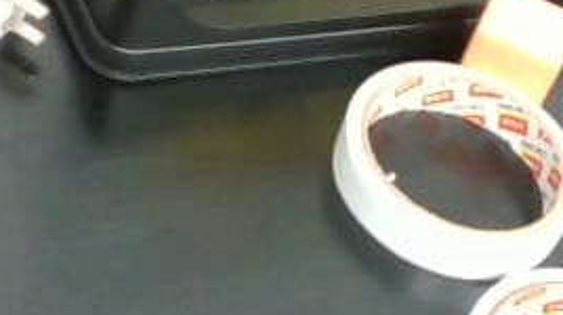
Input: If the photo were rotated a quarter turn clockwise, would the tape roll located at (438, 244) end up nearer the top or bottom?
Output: Bottom.
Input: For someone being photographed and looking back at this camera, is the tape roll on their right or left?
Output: Left.
